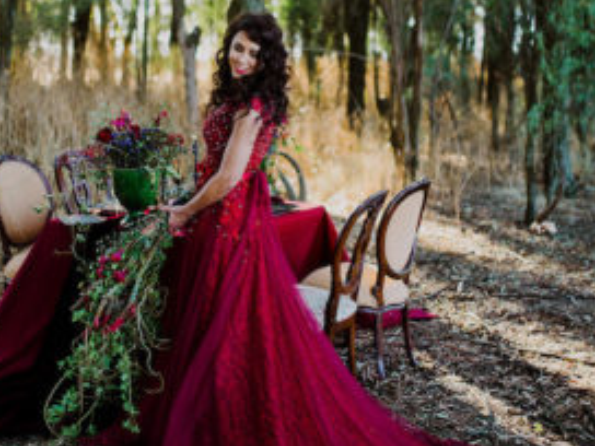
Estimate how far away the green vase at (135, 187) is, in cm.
308.6
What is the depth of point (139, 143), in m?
3.062
